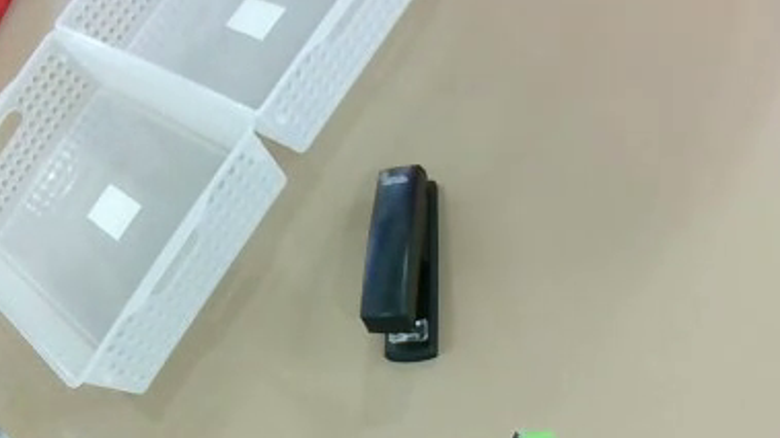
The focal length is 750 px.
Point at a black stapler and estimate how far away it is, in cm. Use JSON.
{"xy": [400, 293], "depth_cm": 41.0}
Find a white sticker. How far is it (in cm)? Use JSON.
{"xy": [258, 15], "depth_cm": 63.2}
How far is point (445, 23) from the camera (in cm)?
53.9
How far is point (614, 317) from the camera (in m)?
0.401
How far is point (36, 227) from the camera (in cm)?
65.9
